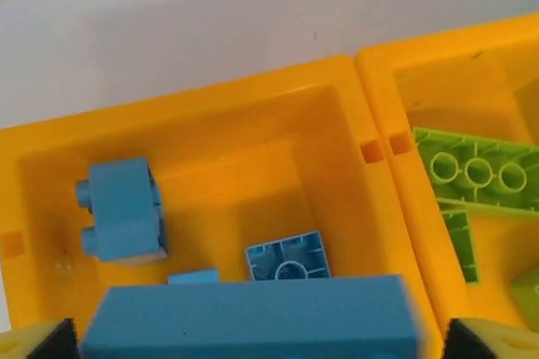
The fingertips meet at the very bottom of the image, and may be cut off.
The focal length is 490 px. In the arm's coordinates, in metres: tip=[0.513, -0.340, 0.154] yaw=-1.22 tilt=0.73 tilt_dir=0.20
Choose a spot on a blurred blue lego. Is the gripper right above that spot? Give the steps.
Blurred blue lego: pixel (250, 338)
Going straight down, the gripper lands at: (259, 345)
Offset right in the image ~ -0.003 m
Offset up in the image ~ 0.002 m
Image right, in the arm's axes = (cos(yaw), sin(yaw)) = (cos(-1.22), sin(-1.22)) = (0.344, -0.939)
Image up, in the arm's axes = (-sin(yaw), cos(yaw)) = (0.939, 0.344)
Move = offset right * image right + offset up * image up = -0.003 * (0.344, -0.939) + 0.002 * (0.939, 0.344) = (0.001, 0.004) m
Target = tip + move = (0.513, -0.340) + (0.001, 0.004) = (0.514, -0.336) m
Length of the move = sqrt(0.001**2 + 0.004**2) = 0.004 m
Lined up (within 0.02 m)? 0.004 < 0.02, so yes
